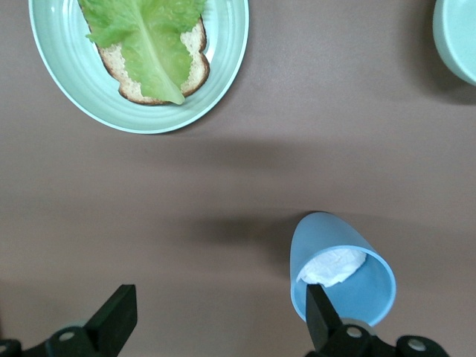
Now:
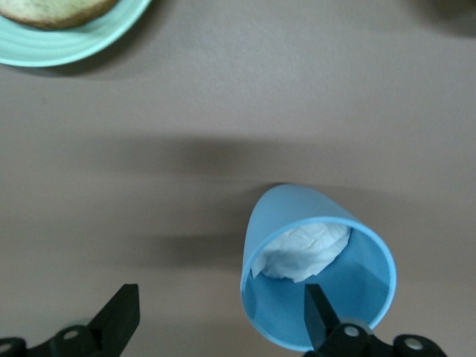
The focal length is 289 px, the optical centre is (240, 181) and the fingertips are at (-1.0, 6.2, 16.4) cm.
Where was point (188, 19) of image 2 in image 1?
[250, 94]
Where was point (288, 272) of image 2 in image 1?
[321, 279]
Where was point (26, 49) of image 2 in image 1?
[141, 119]
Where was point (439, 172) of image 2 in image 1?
[442, 205]
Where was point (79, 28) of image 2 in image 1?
[176, 103]
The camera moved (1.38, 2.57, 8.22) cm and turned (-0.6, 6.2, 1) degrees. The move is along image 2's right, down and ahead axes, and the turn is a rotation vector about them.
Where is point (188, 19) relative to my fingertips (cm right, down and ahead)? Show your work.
Match in image 1: (250, 94)
Lens distortion: small
With the camera's turn undone = (250, 94) rotated by (0.6, -6.2, -1) degrees = (217, 91)
Shift in y = 91 - 19 = 72 px
Pixels from centre = 91 - 181 = -90 px
Depth = (focal length × move down - pixels from centre × move ahead) / shift = (289 × 2.57 - (-90) × 8.22) / 72 = (742.73 - (-739.8)) / 72 = 1482.53 / 72 = 20.6 cm
Right of the camera ≈ -3.7 cm
Down from the camera ≈ -11.7 cm
Offset = (right, down, depth) - fingertips = (-3.7, -11.7, 20.6) - (-1.0, 6.2, 16.4) = (-2.7, -17.9, 4.2) cm
Would the fingertips close on that exact spot? no
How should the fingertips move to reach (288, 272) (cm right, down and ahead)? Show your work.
Match in image 1: (321, 279)
Lens distortion: small
With the camera's turn undone = (321, 279) rotated by (0.6, -6.2, -1) degrees = (290, 272)
Shift in x = 290 - 288 = 2 px, too small to triangulate
Estimated depth ≈ 20.7 cm
Right of the camera = (x - centre x) × depth / focal length = (288 - 240) × 20.7 / 289 = 3.4 cm
Down from the camera = (y - centre y) × depth / focal length = (272 - 181) × 20.7 / 289 = 6.5 cm
Offset = (right, down, depth) - fingertips = (3.4, 6.5, 20.7) - (-1.0, 6.2, 16.4) = (4.4, 0.3, 4.3) cm
Would the fingertips close on that exact spot? no
